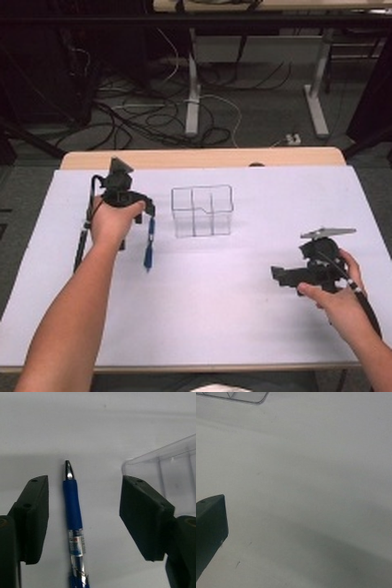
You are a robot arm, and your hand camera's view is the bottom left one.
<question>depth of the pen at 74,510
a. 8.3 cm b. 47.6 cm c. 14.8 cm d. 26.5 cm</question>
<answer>c</answer>
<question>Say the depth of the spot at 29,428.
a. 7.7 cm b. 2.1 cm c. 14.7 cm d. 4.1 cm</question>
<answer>c</answer>
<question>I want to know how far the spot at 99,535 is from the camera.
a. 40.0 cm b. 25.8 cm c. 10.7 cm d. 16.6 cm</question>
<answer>d</answer>
